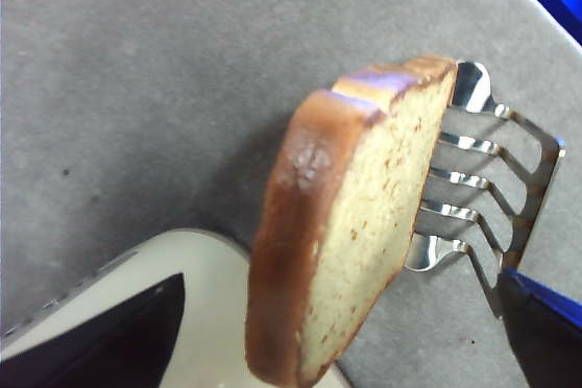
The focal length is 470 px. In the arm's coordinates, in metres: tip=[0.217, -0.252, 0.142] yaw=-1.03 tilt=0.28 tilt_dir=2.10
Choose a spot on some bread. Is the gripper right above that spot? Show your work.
Bread: pixel (348, 174)
Spot straight below the gripper: (351, 267)
Gap right in the picture: about 0.003 m
Gap up in the picture: about 0.034 m
Picture right, in the arm's axes = (cos(yaw), sin(yaw)) = (cos(-1.03), sin(-1.03)) = (0.515, -0.857)
Picture up, in the arm's axes = (-sin(yaw), cos(yaw)) = (0.857, 0.515)
Move = gap right * picture right + gap up * picture up = 0.003 * (0.515, -0.857) + 0.034 * (0.857, 0.515) = (0.031, 0.015) m
New position = tip + move = (0.217, -0.252) + (0.031, 0.015) = (0.248, -0.237) m
Length of the move = sqrt(0.031^2 + 0.015^2) = 0.034 m
Lined up (within 0.02 m)? 0.034 >= 0.02, so no
